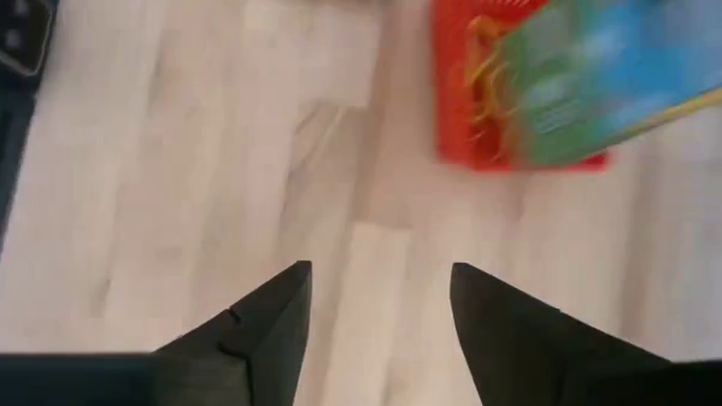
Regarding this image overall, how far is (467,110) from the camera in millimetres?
289

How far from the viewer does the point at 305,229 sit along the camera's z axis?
26.2 cm

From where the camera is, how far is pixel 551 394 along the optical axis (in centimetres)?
6.3

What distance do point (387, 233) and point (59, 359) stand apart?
0.819 feet

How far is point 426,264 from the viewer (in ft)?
0.94

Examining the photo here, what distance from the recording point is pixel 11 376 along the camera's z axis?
0.106 ft

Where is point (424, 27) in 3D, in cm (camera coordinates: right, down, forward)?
(4.7, -13.0, 29.3)

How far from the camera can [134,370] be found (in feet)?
0.11

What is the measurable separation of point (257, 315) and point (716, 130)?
1.575 ft

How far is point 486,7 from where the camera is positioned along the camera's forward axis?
0.997ft

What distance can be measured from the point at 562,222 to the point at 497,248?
65mm

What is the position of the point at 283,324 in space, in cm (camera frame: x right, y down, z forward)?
(-1.5, 2.4, 7.5)

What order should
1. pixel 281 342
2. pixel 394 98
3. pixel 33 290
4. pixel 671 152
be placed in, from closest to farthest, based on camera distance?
pixel 281 342
pixel 33 290
pixel 394 98
pixel 671 152

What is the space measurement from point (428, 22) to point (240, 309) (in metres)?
0.28

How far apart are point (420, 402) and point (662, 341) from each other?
0.24 metres

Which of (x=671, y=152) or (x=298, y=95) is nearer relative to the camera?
(x=298, y=95)

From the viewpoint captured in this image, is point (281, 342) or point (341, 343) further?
point (341, 343)

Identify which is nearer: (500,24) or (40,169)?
(40,169)

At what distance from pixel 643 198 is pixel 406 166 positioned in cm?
22.7

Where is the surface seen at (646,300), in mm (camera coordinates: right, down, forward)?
(251, 86, 347)

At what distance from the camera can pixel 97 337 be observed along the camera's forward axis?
224 mm

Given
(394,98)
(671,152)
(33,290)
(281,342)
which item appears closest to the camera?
(281,342)

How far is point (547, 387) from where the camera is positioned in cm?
6.4
